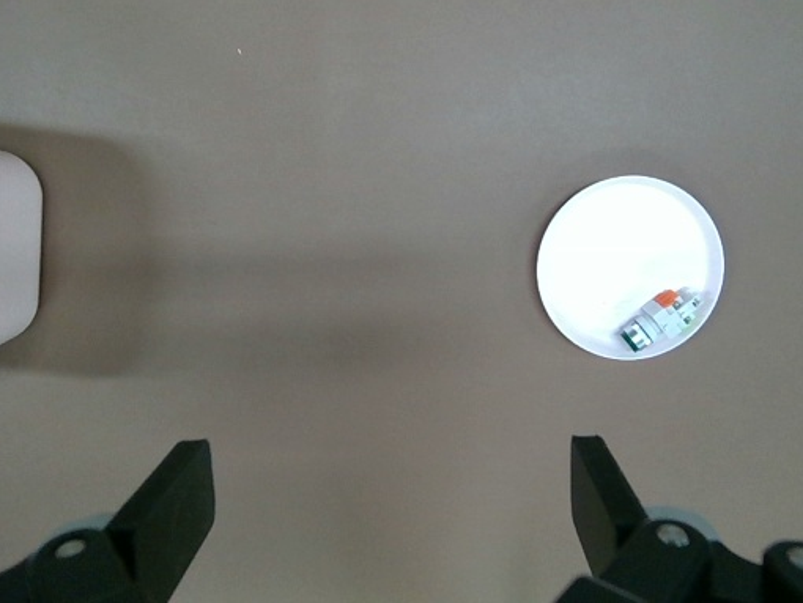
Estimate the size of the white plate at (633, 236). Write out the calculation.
Actual size ≈ 18.5 cm
Edge pixels: (537, 268), (723, 268)
Size in the image = 723 - 537 = 186 px
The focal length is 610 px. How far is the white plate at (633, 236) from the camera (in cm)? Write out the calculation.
Depth = focal length * actual size / size in the image = 610 * 18.5 / 186 = 60.7 cm
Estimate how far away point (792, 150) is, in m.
0.603
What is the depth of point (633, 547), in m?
0.103
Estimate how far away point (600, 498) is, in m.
0.121
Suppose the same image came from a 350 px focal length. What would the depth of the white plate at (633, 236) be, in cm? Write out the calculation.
Depth = focal length * actual size / size in the image = 350 * 18.5 / 186 = 34.8 cm
